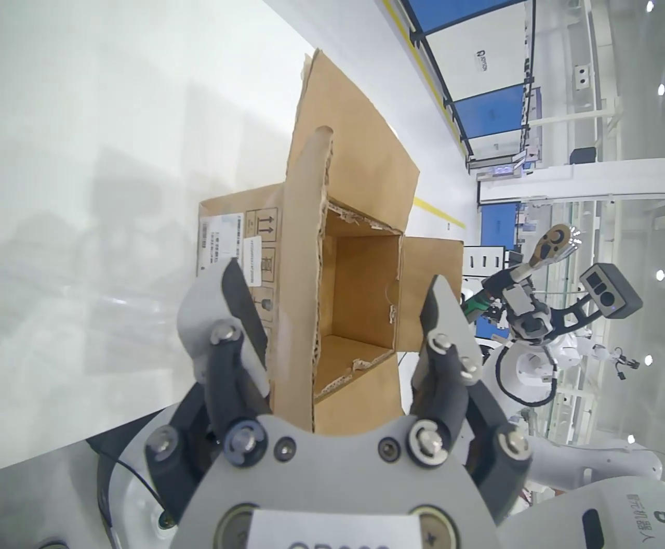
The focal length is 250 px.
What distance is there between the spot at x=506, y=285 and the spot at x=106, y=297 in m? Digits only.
0.45
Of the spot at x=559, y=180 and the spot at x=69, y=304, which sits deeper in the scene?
spot at x=559, y=180
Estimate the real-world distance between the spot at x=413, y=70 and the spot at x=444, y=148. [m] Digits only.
1.47
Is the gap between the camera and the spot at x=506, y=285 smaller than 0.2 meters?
No.
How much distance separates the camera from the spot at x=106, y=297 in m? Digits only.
0.25
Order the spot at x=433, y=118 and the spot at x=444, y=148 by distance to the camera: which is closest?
spot at x=433, y=118
